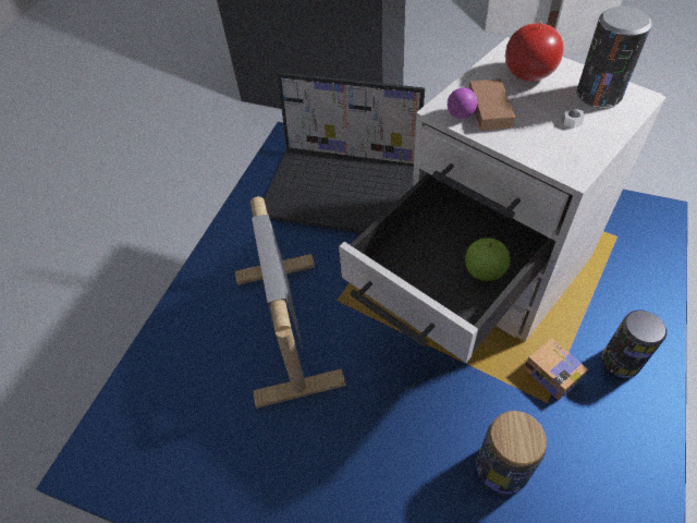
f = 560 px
depth from camera for the laptop seen at [343, 150]
Answer in a sentence. It's about 1.325 m away.
depth from camera for the box seen at [554, 368]
Answer in a sentence. It's about 0.947 m away.
depth from camera for the ball seen at [462, 102]
Answer in a sentence. It's about 0.794 m away.
depth from camera for the spot at [242, 51]
Answer in a sentence. It's about 2.281 m away.
depth from camera for the jar seen at [511, 451]
Answer in a sentence. It's about 0.779 m away.
depth from camera for the spot at [121, 113]
Answer in a sentence. It's about 2.496 m away.
how much farther is the spot at [346, 117] compared to the spot at [318, 413]
Tell me briefly. Around 0.289 m deeper.
